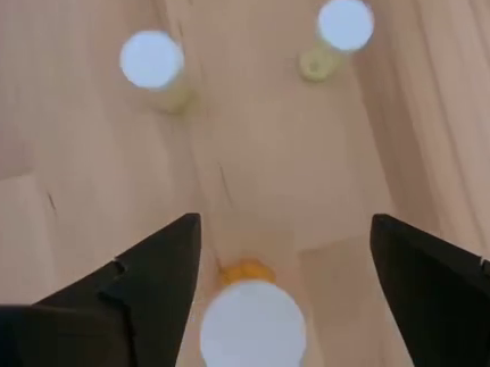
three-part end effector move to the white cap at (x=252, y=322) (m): 0.013 to the left, then 0.056 down, then 0.021 forward
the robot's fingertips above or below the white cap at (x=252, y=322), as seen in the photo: above
